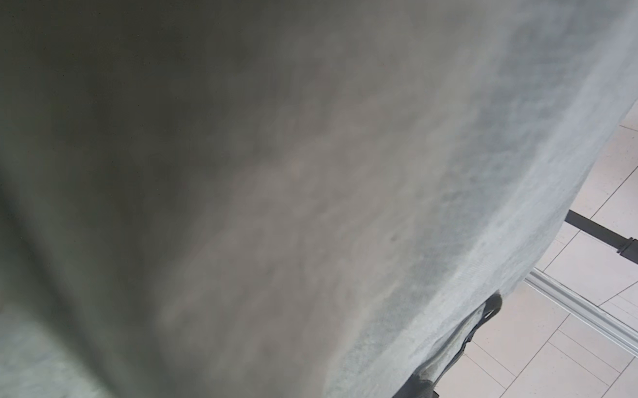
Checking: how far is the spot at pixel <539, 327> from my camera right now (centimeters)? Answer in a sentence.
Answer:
Its depth is about 82.5 cm.
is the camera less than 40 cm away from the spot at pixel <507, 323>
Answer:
no
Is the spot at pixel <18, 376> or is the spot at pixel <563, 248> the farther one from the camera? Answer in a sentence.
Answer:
The spot at pixel <563, 248> is the farther one.
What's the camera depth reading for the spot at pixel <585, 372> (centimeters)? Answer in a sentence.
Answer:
It's roughly 76.5 cm from the lens.
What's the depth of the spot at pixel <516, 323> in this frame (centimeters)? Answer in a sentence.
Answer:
It's about 83.9 cm away.
